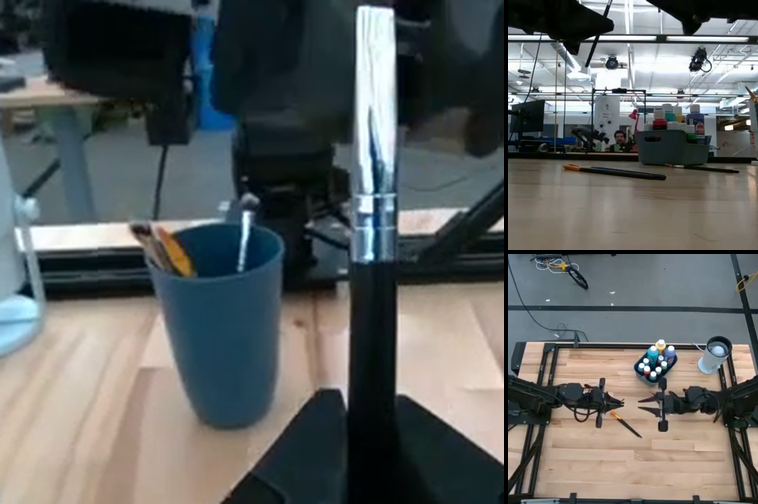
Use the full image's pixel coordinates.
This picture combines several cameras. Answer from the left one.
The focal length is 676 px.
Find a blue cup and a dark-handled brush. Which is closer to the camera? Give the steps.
Blue cup: at (222, 327), depth ≈ 40.7 cm
Dark-handled brush: at (367, 244), depth ≈ 9.3 cm
Compare the depths: 9.3 < 40.7
Closer to the camera: dark-handled brush
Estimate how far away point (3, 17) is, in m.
1.890
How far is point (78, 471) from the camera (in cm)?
43.3
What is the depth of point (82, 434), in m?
0.466
